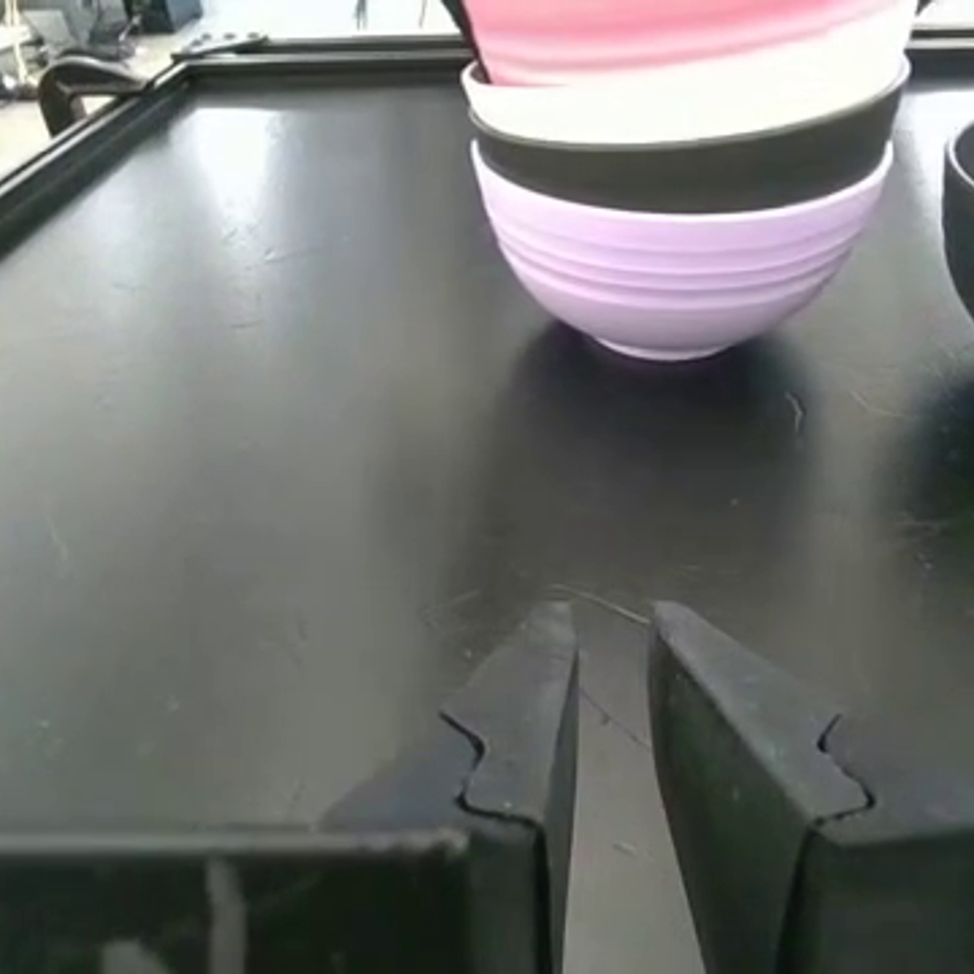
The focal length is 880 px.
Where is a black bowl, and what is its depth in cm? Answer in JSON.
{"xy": [761, 171], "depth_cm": 25.0}
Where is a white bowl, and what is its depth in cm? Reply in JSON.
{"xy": [780, 85], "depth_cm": 24.0}
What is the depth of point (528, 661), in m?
0.086
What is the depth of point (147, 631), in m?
0.256
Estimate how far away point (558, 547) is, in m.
0.274
